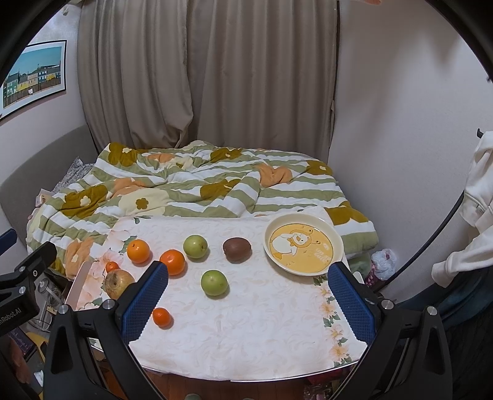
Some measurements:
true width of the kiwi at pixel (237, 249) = 6.3cm
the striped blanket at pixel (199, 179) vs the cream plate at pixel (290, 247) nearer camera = the cream plate
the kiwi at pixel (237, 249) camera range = 40.5cm
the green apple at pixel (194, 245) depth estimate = 39.6cm
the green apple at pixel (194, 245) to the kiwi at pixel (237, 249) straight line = 9.4cm
